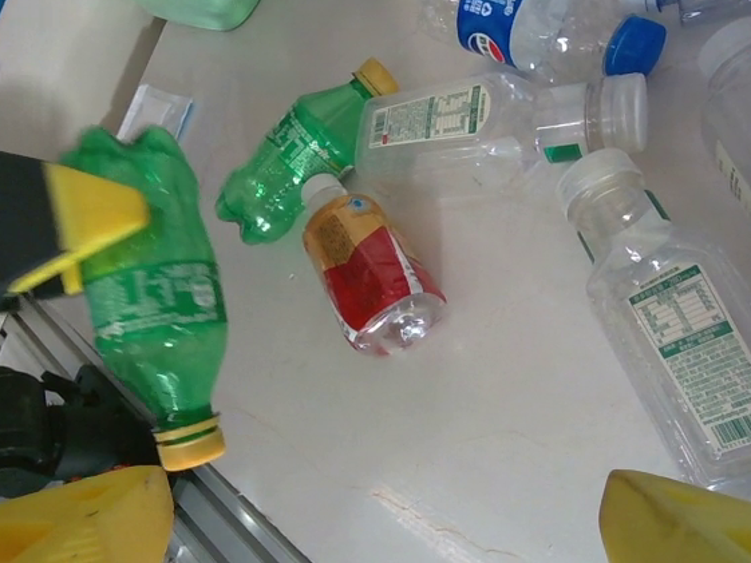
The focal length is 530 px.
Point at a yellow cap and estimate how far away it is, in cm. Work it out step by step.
Position in the image: (184, 456)
Edges: (158, 454), (224, 442)
Size in pixels = √((224 - 158)² + (454 - 442)²) = 67 px
True size ≈ 3.0 cm
Distance = focal length · true size / size in pixels = 530 · 3.0 / 67 = 23.7 cm
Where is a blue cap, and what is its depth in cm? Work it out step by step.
Position in the image: (636, 46)
Edges: (609, 41), (659, 58)
Size in pixels = √((659 - 609)² + (58 - 41)²) = 53 px
True size ≈ 2.9 cm
Distance = focal length · true size / size in pixels = 530 · 2.9 / 53 = 29.0 cm
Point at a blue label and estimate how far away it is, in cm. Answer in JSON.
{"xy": [493, 35], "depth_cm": 30.9}
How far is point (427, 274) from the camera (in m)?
0.322
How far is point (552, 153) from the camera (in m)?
0.287
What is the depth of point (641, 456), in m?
0.260
